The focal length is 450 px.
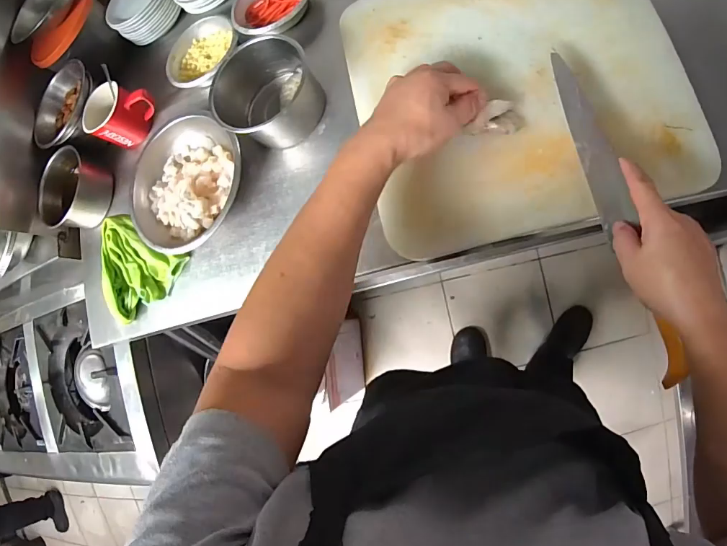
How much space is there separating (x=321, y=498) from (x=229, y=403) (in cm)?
9.7

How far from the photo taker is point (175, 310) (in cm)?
55.9

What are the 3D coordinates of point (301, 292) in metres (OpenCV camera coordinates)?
(-0.046, 0.014, 0.324)

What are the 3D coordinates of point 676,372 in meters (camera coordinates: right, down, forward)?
(0.267, 0.086, 0.307)

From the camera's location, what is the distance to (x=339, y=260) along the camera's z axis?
35.0 cm

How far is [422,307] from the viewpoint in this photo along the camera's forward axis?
4.325 feet

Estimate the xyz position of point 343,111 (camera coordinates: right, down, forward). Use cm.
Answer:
(-3.0, -20.1, 53.2)

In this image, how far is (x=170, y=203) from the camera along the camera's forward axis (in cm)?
52.5

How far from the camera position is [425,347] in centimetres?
130.3

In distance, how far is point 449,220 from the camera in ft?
1.446

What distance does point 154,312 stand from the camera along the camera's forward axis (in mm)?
570

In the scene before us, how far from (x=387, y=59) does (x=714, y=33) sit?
1.611 ft

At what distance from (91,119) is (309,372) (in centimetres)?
50.1

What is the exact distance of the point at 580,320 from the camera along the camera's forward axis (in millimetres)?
1203

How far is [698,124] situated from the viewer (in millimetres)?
376
